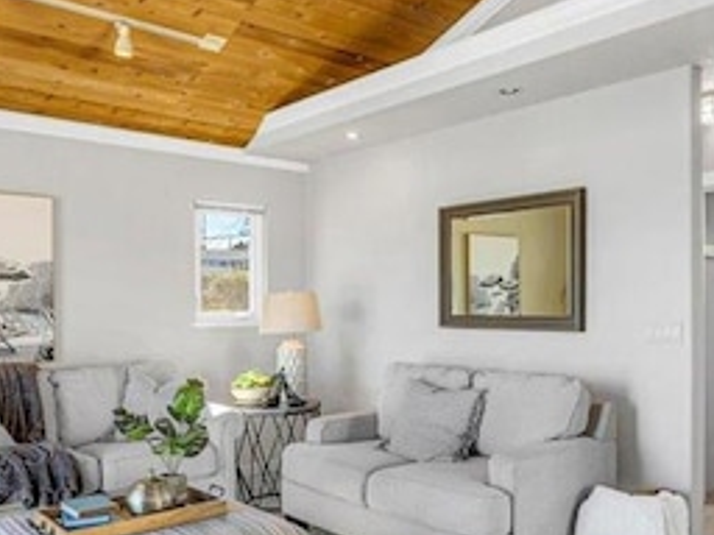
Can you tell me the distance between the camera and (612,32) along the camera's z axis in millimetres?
3339

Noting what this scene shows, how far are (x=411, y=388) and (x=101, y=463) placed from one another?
1.67 meters

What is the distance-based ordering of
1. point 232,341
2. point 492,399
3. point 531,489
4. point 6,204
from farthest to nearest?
point 232,341 → point 6,204 → point 492,399 → point 531,489

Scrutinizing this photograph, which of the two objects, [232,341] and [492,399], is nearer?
[492,399]

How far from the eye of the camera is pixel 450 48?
4105 mm

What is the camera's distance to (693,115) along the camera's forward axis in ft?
12.2

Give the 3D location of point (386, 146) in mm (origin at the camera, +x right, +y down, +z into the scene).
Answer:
(220, -819, 5498)

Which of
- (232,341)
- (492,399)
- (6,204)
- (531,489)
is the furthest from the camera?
(232,341)

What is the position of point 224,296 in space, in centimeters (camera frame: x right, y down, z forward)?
(-95, 23, 585)

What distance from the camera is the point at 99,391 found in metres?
4.70

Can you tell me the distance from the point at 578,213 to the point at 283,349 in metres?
2.30

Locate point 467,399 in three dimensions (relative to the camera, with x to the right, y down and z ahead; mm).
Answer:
(590, 706, 4090)

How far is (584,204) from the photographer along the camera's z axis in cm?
417

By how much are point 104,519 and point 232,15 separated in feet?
8.94

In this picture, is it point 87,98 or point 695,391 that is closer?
point 695,391

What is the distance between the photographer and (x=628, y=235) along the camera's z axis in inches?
157

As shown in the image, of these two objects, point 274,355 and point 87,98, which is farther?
point 274,355

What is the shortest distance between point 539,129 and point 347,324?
2103 millimetres

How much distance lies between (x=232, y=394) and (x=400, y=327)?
4.09 feet

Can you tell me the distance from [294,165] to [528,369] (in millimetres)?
2647

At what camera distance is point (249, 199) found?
19.5 ft

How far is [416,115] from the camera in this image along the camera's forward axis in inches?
187

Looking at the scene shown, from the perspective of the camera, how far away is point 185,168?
568 cm
